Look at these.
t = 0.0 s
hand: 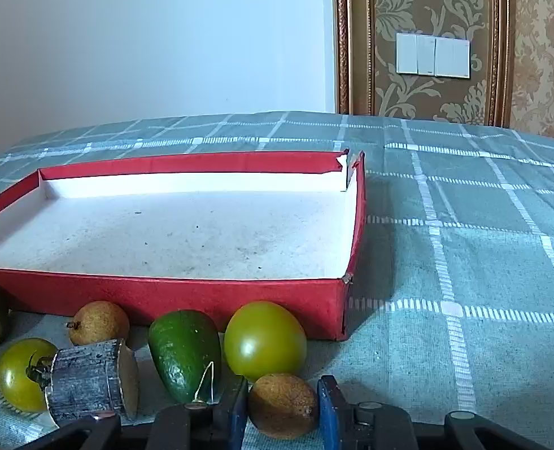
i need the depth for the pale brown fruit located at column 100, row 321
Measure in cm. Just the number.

18.1

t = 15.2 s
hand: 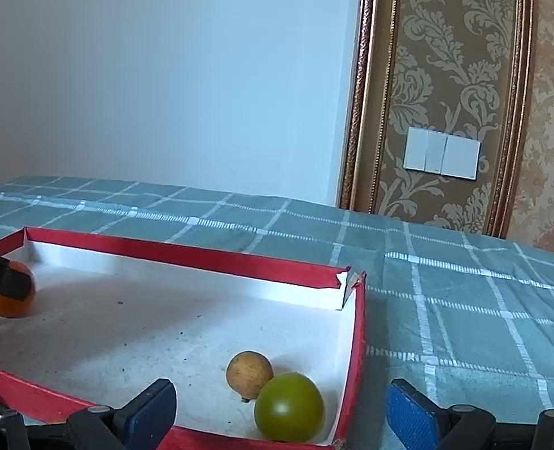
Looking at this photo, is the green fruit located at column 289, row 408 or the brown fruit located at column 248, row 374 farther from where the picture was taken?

brown fruit

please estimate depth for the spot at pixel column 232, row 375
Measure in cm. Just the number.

21.5

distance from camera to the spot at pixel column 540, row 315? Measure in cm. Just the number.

35.6

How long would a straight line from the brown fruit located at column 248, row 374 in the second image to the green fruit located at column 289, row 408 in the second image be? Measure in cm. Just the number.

4.0

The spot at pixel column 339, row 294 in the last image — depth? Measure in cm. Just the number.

32.1

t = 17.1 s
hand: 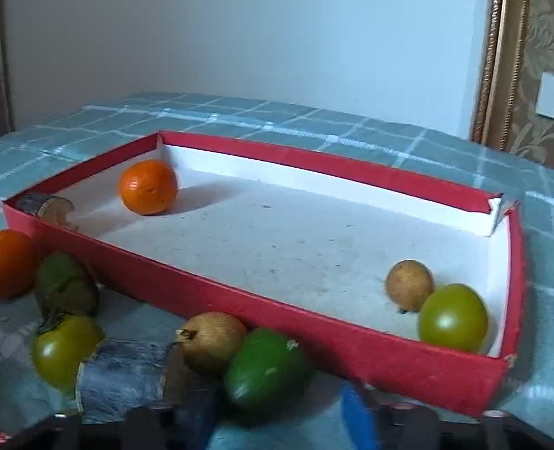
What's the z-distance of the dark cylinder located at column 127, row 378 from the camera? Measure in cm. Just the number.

12.6

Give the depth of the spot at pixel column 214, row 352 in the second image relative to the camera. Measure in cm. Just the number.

25.8

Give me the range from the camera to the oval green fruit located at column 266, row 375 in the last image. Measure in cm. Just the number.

13.5

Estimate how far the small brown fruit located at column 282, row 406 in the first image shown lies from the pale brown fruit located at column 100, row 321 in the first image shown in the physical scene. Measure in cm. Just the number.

10.3

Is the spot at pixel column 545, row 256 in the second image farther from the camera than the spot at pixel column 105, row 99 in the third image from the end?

No.

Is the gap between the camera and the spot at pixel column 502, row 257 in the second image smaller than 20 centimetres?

No.

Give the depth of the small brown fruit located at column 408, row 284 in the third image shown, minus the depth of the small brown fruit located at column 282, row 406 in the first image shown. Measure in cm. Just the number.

8.2

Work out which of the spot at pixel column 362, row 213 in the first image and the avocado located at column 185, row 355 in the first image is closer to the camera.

avocado located at column 185, row 355 in the first image

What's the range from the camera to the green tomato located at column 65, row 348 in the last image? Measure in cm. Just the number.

14.4

